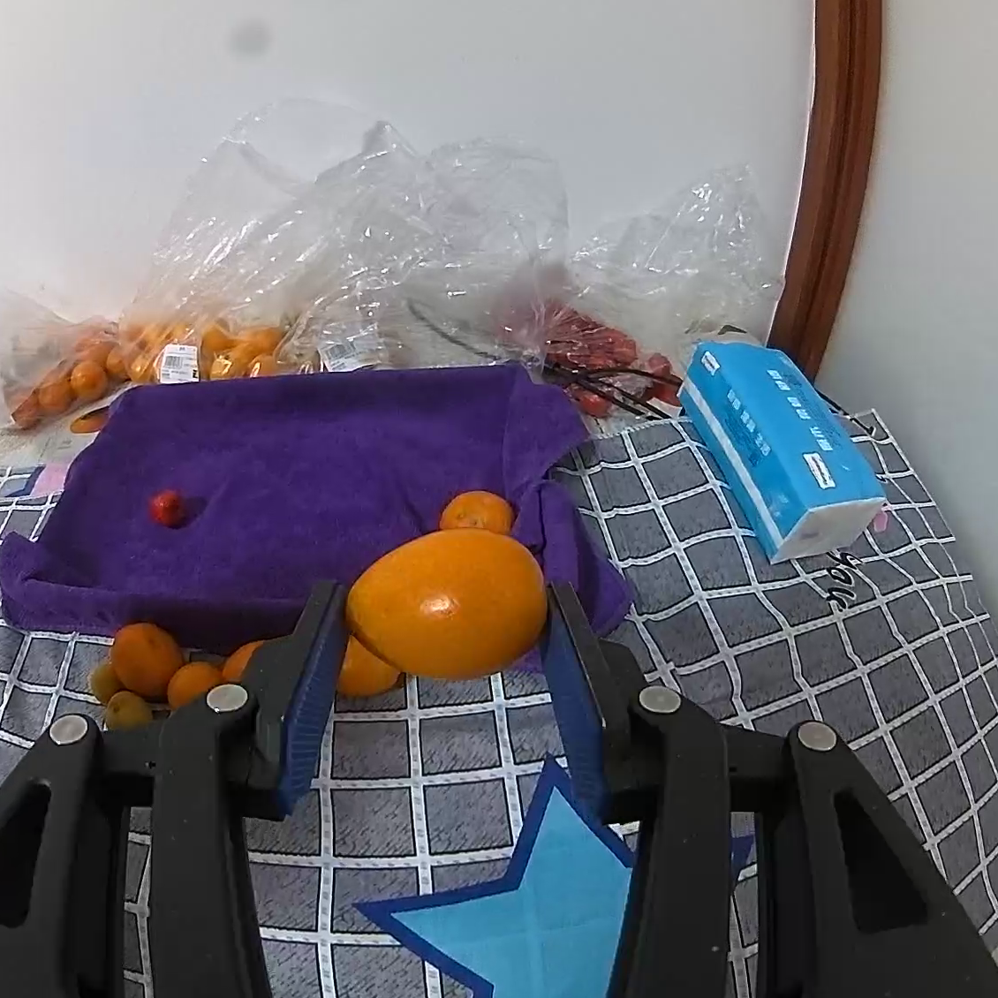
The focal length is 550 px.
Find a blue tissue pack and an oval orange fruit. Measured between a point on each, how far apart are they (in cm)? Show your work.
Blue tissue pack: at (808, 492), depth ~ 26.0 cm
Oval orange fruit: at (455, 604), depth ~ 9.7 cm
Offset in the image plane ~ 20.5 cm
Depth offset = 26.0 - 9.7 = 16.3 cm
Straight-line distance = sqrt(offset in the image plane**2 + depth offset**2) = sqrt(20.5**2 + 16.3**2) = 26.2 cm
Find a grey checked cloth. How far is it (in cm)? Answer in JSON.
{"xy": [876, 639], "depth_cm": 23.5}
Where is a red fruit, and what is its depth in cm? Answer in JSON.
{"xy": [165, 509], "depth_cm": 32.4}
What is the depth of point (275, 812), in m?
0.064
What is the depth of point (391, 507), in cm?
34.3
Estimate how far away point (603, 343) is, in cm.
42.9
